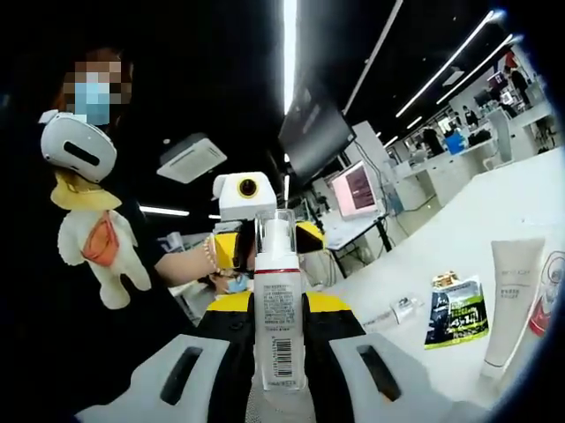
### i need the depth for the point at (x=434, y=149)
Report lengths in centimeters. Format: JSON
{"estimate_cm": 328.4}

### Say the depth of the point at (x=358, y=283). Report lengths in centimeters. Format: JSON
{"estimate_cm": 53.3}

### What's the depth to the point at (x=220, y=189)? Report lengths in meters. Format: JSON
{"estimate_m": 0.257}

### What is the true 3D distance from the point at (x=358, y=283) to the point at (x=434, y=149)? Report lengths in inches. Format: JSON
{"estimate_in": 193.0}

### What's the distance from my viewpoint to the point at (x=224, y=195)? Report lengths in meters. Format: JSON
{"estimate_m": 0.240}

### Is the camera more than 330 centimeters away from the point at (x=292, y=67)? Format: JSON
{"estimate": false}

